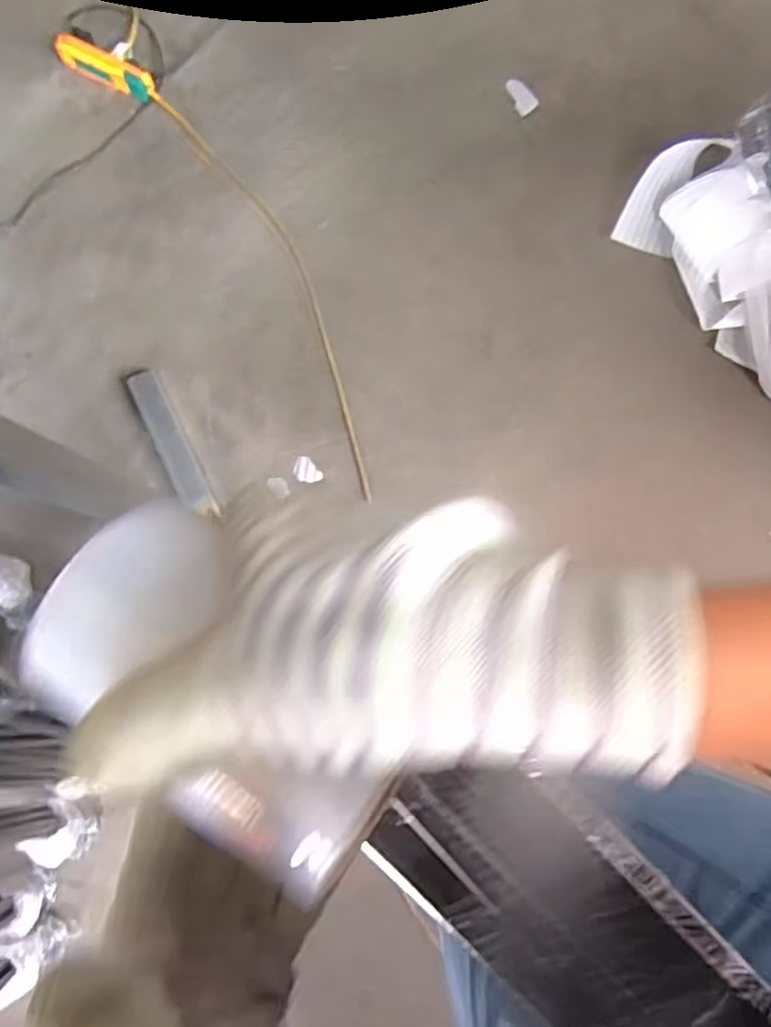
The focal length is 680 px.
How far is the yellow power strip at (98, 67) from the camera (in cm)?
125.5
